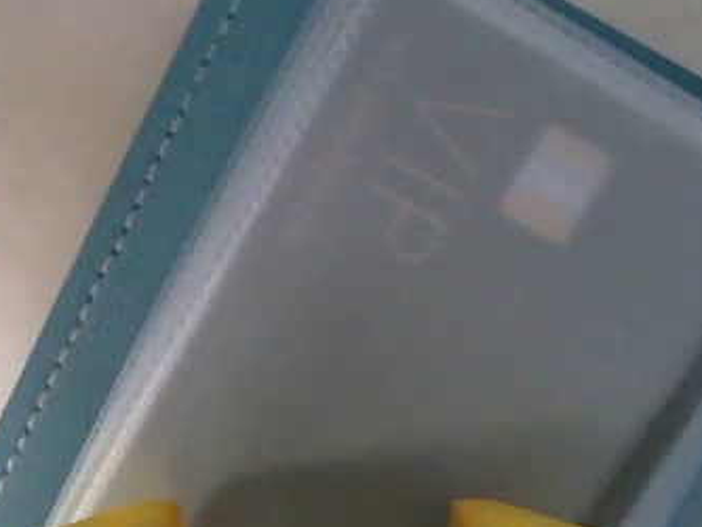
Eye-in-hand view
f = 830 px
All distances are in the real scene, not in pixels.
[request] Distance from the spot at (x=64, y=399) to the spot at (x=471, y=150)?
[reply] 5.6 cm.
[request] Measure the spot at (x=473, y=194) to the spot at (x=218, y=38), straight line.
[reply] 3.5 cm.
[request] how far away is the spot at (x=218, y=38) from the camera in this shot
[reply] 9.6 cm.
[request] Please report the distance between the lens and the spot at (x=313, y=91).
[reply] 8.9 cm.
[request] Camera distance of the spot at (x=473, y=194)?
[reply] 9.0 cm.
